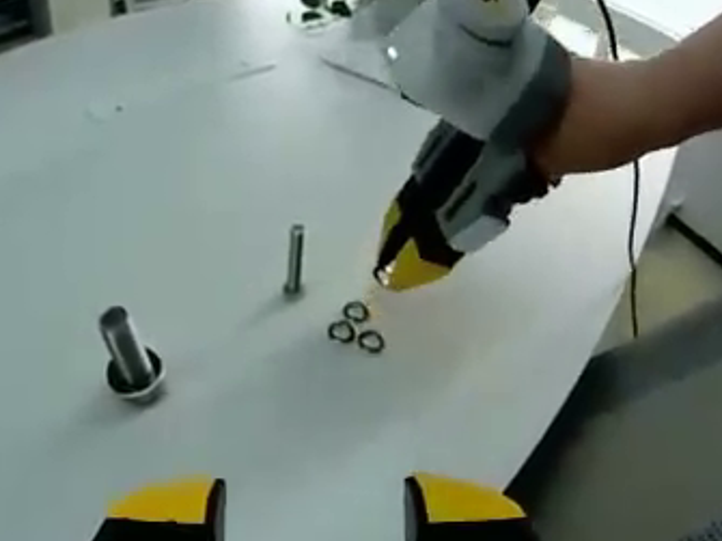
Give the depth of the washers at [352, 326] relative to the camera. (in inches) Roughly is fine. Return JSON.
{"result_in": 12}
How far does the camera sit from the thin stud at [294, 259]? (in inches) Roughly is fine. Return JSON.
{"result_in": 12}
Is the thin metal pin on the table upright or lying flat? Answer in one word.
Upright
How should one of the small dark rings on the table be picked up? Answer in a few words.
Grip it gently by its edge
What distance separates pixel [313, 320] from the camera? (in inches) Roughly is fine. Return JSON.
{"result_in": 12}
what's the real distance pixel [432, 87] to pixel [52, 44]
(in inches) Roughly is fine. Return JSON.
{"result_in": 39}
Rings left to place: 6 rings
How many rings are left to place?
There are 6 rings left to place.
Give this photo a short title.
Handheld gripper reaching for small rings
